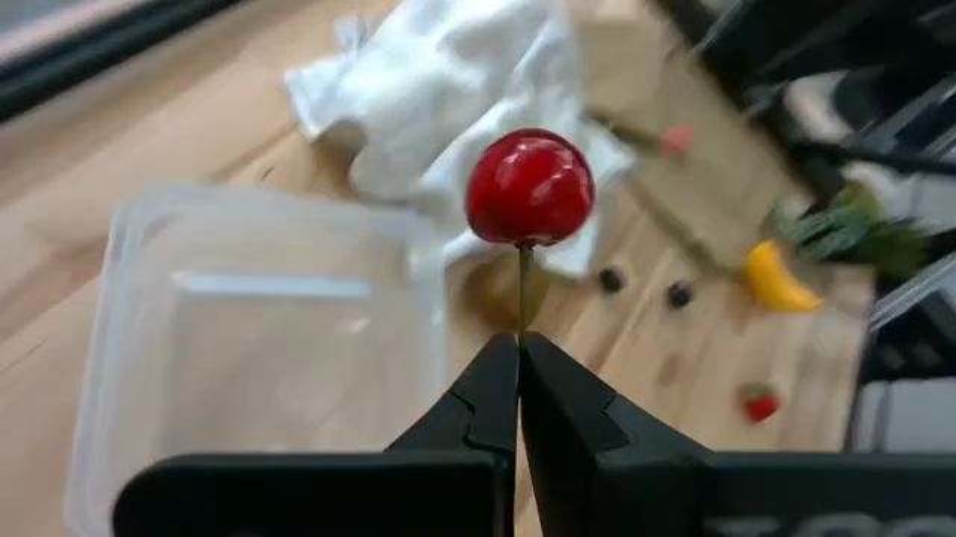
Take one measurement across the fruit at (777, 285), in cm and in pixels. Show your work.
Real size ~ 8.7 cm
Endpoints: (750, 253), (799, 311)
Size in the image = sqrt((799 - 750)**2 + (311 - 253)**2) = 76 px
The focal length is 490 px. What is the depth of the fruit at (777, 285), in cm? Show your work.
Distance = focal length * real size / size in the image = 490 * 8.7 / 76 = 56.1 cm
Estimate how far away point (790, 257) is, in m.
0.614
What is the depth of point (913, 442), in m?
2.440
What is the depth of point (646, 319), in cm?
46.9
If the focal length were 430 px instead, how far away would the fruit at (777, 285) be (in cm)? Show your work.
Distance = focal length * real size / size in the image = 430 * 8.7 / 76 = 49.2 cm
